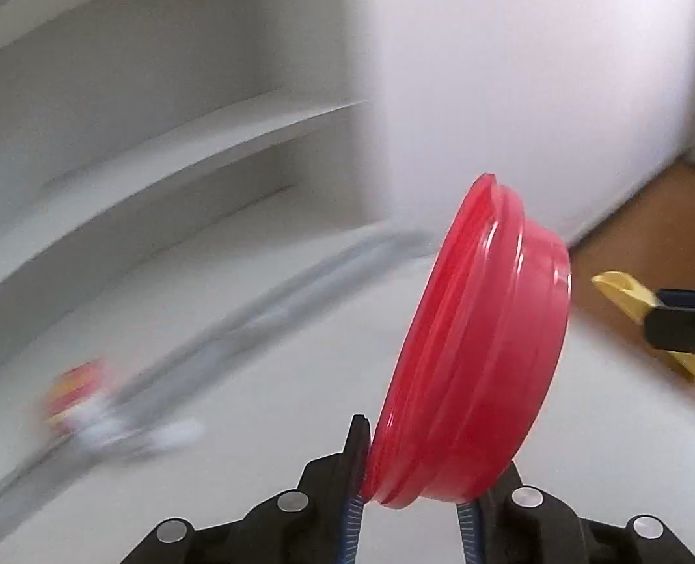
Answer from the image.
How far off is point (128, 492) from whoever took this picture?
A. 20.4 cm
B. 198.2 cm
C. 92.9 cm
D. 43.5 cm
A
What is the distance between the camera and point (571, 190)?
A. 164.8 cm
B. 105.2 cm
B
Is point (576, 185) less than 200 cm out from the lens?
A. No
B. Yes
B
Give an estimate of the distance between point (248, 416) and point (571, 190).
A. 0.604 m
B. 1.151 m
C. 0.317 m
B
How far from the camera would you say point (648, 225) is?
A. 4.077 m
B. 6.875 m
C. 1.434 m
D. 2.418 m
C
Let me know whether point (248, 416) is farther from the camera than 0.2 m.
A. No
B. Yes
B
